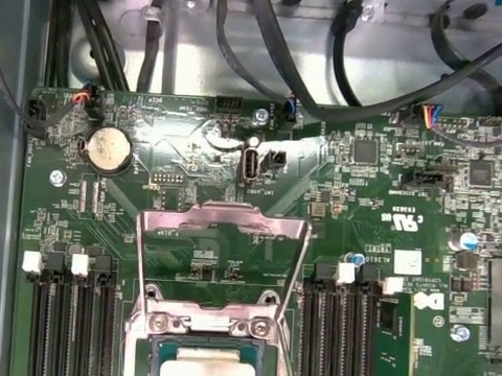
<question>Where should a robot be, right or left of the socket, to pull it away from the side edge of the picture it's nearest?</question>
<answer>right</answer>
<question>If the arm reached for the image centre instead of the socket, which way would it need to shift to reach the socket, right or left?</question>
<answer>left</answer>
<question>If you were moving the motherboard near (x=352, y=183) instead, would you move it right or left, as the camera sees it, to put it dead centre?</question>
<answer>left</answer>
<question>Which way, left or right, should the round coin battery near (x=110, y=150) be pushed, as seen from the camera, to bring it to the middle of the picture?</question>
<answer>right</answer>
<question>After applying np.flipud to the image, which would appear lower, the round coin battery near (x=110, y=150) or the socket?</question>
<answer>the round coin battery</answer>
